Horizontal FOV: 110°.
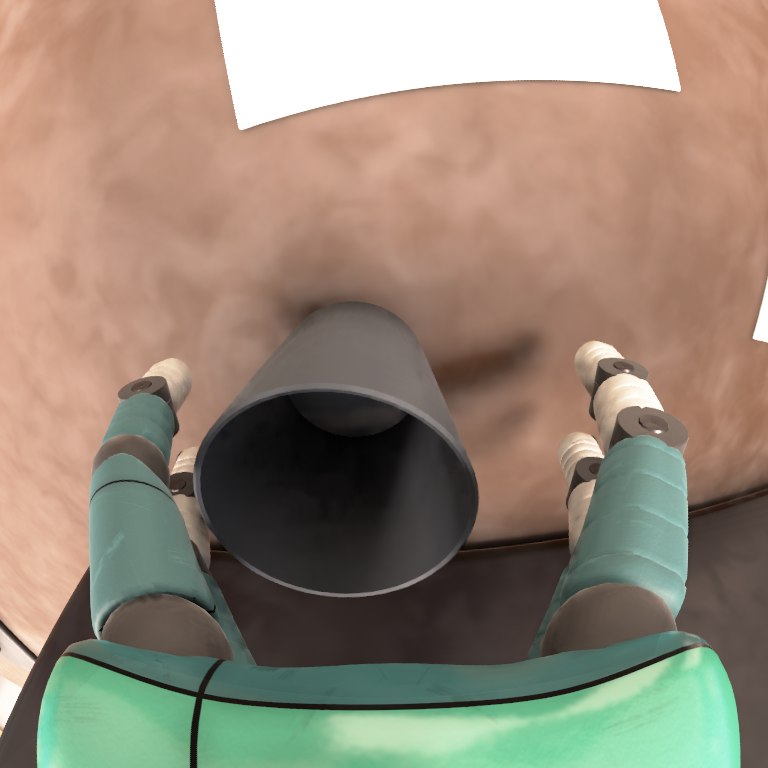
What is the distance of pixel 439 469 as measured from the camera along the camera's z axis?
0.133 meters

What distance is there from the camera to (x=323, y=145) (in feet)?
0.466

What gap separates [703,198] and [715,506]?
222mm

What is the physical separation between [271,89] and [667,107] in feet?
0.603

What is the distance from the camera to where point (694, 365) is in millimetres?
185

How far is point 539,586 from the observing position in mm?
190

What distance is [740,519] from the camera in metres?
0.199

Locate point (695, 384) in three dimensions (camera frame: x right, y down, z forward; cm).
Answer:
(18.8, 0.0, 19.0)

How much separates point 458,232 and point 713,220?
0.478ft

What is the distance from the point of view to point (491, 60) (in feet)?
0.401

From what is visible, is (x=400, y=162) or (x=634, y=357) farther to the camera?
(x=634, y=357)

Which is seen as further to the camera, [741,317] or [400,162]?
[741,317]

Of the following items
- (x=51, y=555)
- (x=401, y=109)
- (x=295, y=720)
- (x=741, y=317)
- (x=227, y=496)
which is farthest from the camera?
(x=51, y=555)

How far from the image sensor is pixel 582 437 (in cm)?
13.5

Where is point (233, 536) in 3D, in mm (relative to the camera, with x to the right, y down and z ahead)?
(-46, 46, 109)

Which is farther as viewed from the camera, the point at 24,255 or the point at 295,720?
the point at 24,255

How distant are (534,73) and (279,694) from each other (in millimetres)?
199

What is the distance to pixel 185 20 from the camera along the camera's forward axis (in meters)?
0.110

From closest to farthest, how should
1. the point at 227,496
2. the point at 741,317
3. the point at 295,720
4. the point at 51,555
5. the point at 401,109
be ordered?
the point at 295,720 < the point at 227,496 < the point at 401,109 < the point at 741,317 < the point at 51,555

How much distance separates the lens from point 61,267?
0.158m

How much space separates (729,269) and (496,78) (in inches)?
6.45

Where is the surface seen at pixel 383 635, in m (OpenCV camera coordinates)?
(0.000, 0.125, 0.171)

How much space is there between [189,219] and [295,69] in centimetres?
8.0
